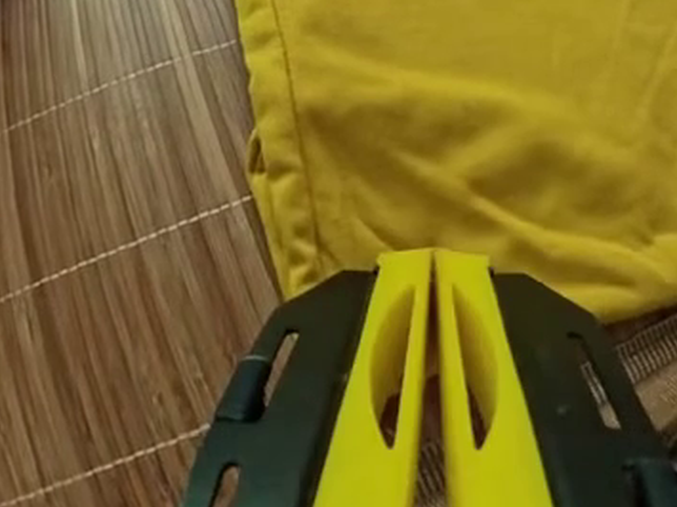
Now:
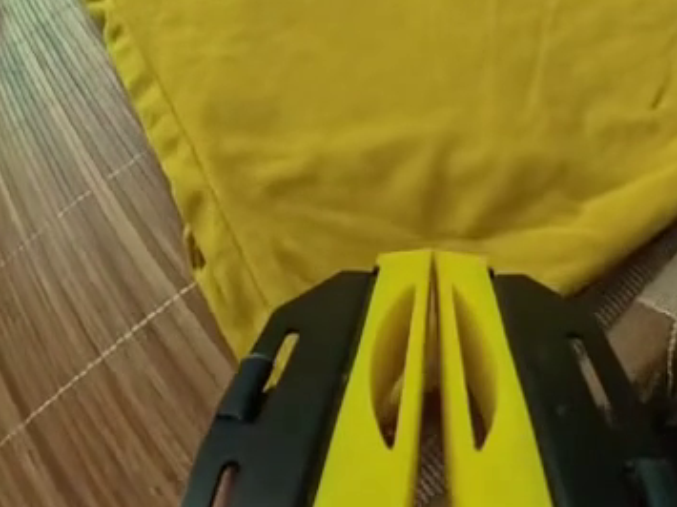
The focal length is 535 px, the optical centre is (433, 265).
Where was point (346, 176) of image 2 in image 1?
[439, 131]
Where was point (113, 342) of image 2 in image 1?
[154, 230]
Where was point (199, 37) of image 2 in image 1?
out of view
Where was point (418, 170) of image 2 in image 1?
[510, 144]
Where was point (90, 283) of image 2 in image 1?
[140, 156]
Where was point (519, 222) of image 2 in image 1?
[593, 230]
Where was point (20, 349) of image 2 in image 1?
[45, 204]
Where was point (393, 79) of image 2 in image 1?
[512, 47]
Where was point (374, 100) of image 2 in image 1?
[488, 62]
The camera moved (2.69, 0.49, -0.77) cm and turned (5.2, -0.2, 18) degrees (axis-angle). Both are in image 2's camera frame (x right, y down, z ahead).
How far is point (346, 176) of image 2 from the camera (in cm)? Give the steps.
Same point in image 1: (439, 131)
Lens distortion: small
Without the rotation = (439, 131) rotated by (-5.2, 0.2, -18) degrees = (407, 185)
Shift in x = 407 - 346 = 61 px
Pixels from centre = 407 - 433 = -26 px
Depth = (focal length × move right - pixels from centre × move ahead) / shift = (535 × 2.69 - (-26) × (-0.77)) / 61 = (1439.15 - 20.02) / 61 = 1419.13 / 61 = 23.3 cm
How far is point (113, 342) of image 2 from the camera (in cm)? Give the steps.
Same point in image 1: (154, 230)
Lens distortion: too large to triangulate
Depth ≈ 20.4 cm
